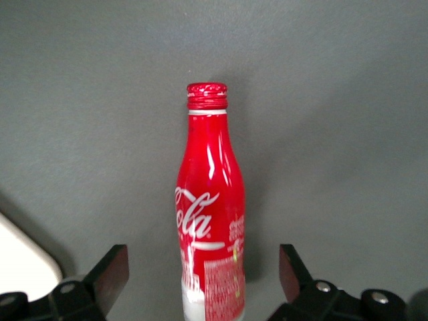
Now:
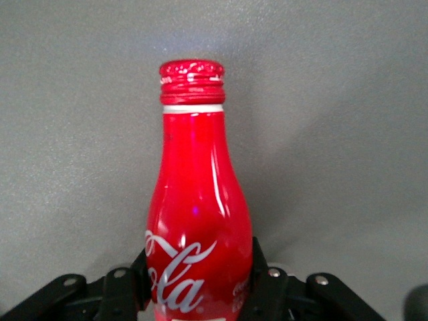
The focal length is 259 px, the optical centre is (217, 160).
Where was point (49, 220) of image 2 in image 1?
[106, 187]
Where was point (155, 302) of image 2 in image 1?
[181, 232]
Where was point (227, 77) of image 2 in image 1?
[230, 90]
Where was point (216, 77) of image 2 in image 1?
[221, 93]
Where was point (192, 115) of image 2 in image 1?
[207, 116]
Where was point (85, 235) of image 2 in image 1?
[131, 197]
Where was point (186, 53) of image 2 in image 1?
[202, 74]
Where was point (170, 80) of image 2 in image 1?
[194, 95]
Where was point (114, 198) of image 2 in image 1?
[152, 172]
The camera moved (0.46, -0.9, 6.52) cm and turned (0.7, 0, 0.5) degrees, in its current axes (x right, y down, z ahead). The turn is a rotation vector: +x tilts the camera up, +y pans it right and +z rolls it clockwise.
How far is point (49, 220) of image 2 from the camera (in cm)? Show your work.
In image 1: (106, 187)
Lens distortion: small
With the camera's turn undone = (106, 187) rotated by (-0.7, 0, -0.5) degrees = (106, 191)
Shift in x = 106 − 49 = 57 px
Pixels from centre = 106 − 217 = -111 px
Depth = (focal length × move right − pixels from centre × move ahead) ÷ shift = (259 × 0.46 − (-111) × 6.52) ÷ 57 = (119.14 − (-723.72)) ÷ 57 = 842.86 ÷ 57 = 14.8 cm
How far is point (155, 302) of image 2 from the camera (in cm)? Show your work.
In image 1: (181, 232)
Lens distortion: small
With the camera's turn undone = (181, 232) rotated by (-0.7, 0, -0.5) degrees = (182, 236)
Shift in y = 236 − 302 = -66 px
Pixels from centre = 236 − 160 = 76 px
Depth = (focal length × move down − pixels from centre × move ahead) ÷ shift = (259 × (-0.9) − 76 × 6.52) ÷ (-66) = (-233.1 − 495.52) ÷ (-66) = -728.62 ÷ (-66) = 11.0 cm
